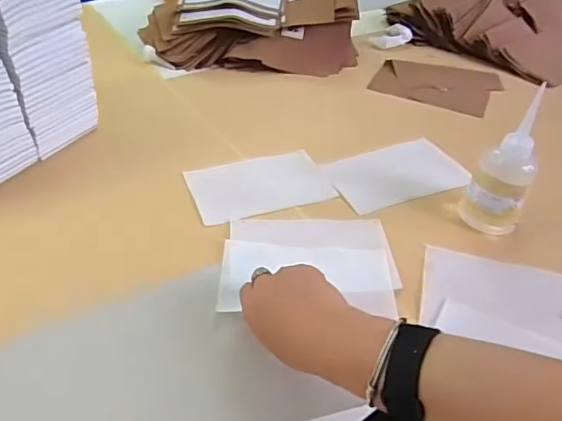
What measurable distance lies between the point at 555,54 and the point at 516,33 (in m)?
0.08

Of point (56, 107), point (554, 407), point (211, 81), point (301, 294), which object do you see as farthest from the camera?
point (211, 81)

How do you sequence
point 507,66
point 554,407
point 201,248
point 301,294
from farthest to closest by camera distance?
1. point 507,66
2. point 201,248
3. point 301,294
4. point 554,407

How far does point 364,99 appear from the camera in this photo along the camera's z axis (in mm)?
830

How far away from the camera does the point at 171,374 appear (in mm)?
477

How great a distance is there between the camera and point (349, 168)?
687 mm

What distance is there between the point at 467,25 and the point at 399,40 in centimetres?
13.2

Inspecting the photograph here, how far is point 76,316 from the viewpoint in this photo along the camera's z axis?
0.51 m

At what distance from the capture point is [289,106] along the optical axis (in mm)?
807

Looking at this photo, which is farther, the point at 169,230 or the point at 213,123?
the point at 213,123

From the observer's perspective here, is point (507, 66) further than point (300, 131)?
Yes

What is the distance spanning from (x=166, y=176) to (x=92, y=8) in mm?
580

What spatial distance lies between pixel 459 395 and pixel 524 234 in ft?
1.23

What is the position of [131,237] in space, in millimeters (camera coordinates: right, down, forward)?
(-179, 32, 592)

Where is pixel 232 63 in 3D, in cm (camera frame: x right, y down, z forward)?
(-8.9, -26.6, 90.2)

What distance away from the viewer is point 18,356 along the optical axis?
459 mm

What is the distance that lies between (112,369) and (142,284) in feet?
0.32

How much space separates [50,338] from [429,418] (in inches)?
13.77

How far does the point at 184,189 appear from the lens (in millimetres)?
653

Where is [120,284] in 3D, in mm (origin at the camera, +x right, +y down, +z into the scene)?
(-176, 81, 541)

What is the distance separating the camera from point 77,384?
460mm

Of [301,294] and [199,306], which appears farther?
[199,306]

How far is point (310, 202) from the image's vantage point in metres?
0.64
